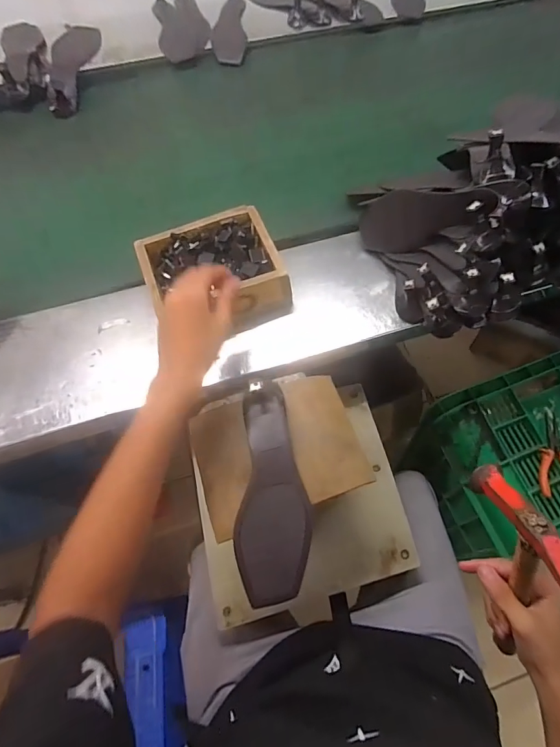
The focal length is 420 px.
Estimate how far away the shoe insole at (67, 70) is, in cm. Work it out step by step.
Endpoints: (87, 26), (54, 116)
True size ≈ 20.1 cm
Size in pixels = √((87 - 54)² + (116 - 26)²) = 96 px
Depth = focal length × true size / size in pixels = 420 × 20.1 / 96 = 87.9 cm
